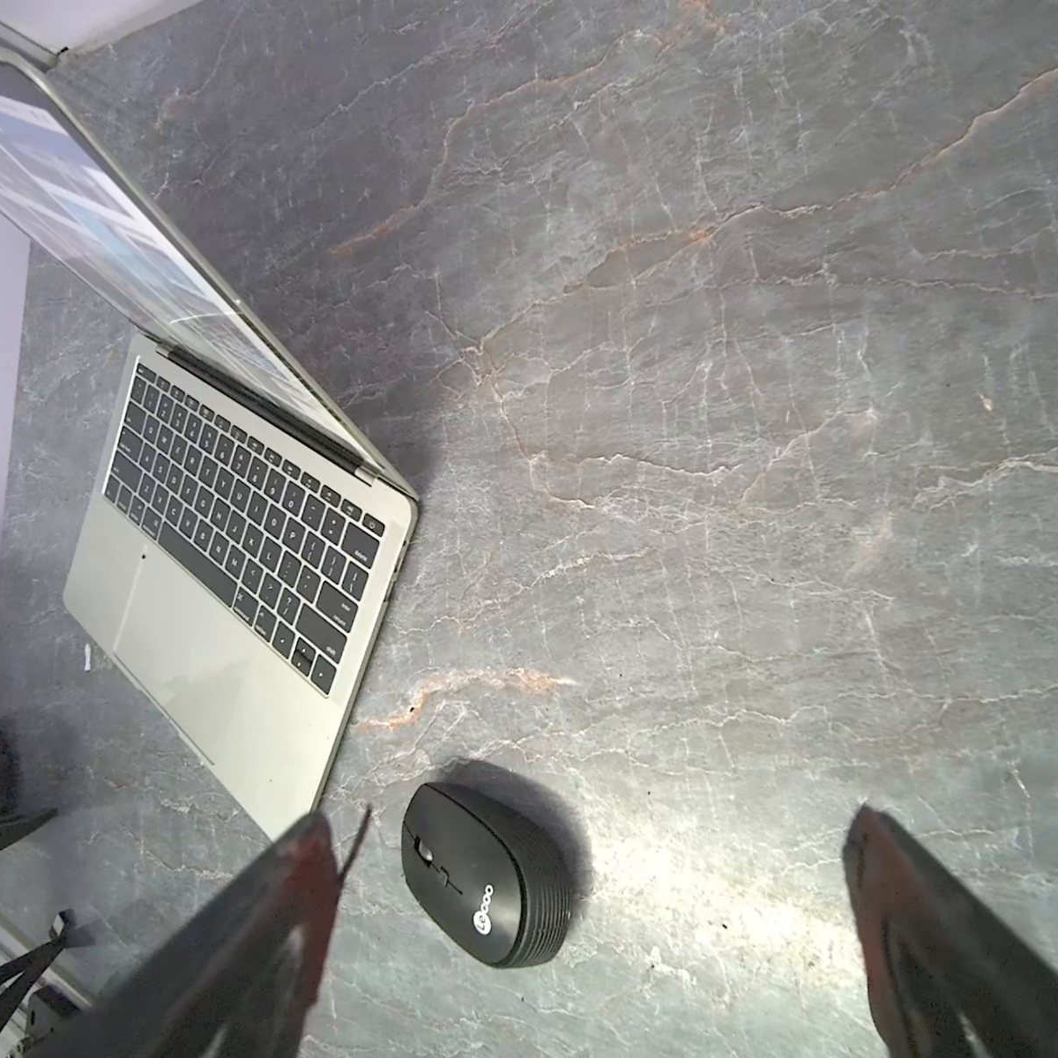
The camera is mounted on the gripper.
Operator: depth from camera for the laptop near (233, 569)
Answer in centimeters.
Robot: 38.6
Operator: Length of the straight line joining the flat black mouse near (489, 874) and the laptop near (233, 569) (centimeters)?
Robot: 25.2
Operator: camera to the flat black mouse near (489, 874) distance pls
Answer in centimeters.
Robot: 26.4
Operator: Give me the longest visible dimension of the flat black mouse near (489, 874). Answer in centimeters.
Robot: 9.4
